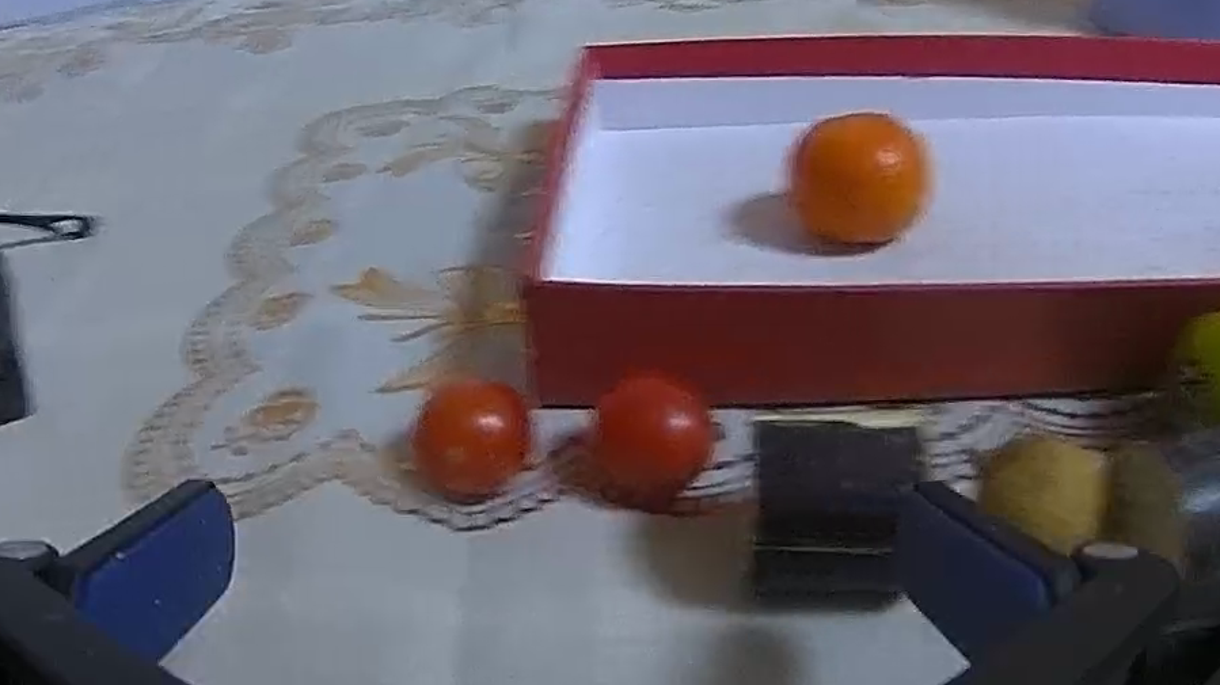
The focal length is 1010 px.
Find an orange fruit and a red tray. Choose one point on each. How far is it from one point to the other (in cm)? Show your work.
Orange fruit: at (855, 166), depth ~ 28.1 cm
Red tray: at (1120, 190), depth ~ 31.6 cm
Difference across the image ~ 11.1 cm
Depth difference = 31.6 - 28.1 = 3.5 cm
Total distance = sqrt(difference across the image**2 + depth difference**2) = sqrt(11.1**2 + 3.5**2) = 11.6 cm
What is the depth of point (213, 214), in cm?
35.2
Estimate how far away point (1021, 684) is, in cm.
6.9
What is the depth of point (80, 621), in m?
0.083
